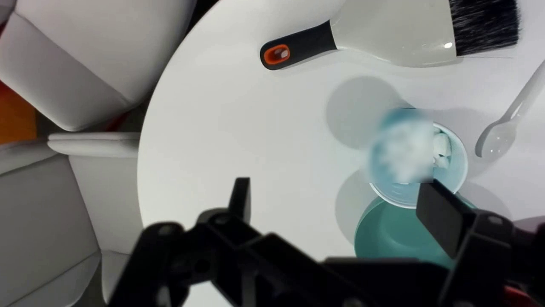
**Question:** what depth is the spot at pixel (339, 27) at
I need it in inches. Reply in plain English.
**Answer:** Looks like 14.4 inches.

**Question:** what depth is the spot at pixel (491, 123) at
I need it in inches. Reply in plain English.
**Answer:** Looks like 15.2 inches.

**Question:** what depth is the spot at pixel (353, 172) at
I need it in inches. Reply in plain English.
**Answer:** Looks like 18.1 inches.

**Question:** what depth is the spot at pixel (284, 125) at
I need it in inches. Reply in plain English.
**Answer:** Looks like 18.2 inches.

**Question:** what depth is the spot at pixel (173, 38) at
I need it in inches. Reply in plain English.
**Answer:** Looks like 30.4 inches.

**Question:** what depth is the spot at pixel (395, 94) at
I need it in inches. Reply in plain English.
**Answer:** Looks like 16.0 inches.

**Question:** How far is the spot at pixel (74, 29) from me, looking through this camera, in inches? Reply in plain English.
**Answer:** It's roughly 31.7 inches from the lens.

**Question:** The spot at pixel (284, 125) from the spot at pixel (395, 94), distance, in inches? Reply in plain English.
**Answer:** 6.2 inches or so.

